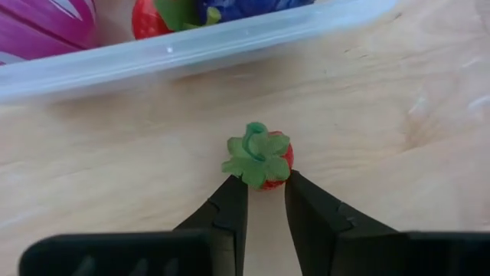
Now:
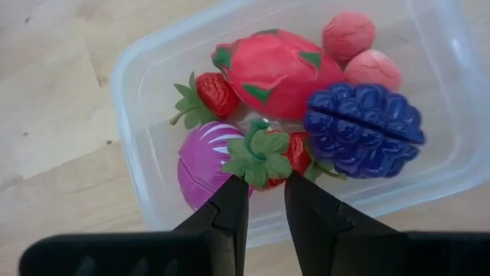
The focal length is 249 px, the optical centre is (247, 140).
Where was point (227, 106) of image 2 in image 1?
out of view
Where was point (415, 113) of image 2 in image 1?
out of view
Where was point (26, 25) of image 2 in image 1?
out of view
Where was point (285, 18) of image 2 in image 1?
out of view
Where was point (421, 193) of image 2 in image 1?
[328, 103]
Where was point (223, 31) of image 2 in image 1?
out of view
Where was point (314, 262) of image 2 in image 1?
on the gripper
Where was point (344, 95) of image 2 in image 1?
out of view
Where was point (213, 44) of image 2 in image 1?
out of view
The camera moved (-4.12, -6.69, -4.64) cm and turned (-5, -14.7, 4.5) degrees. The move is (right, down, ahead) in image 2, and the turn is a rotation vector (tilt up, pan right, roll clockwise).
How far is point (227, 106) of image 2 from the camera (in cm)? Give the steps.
Same point in image 1: out of view, so can't triangulate
Depth by eye ≈ 15.2 cm
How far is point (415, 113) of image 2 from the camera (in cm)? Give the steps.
Same point in image 1: out of view, so can't triangulate
Depth by eye ≈ 11.5 cm
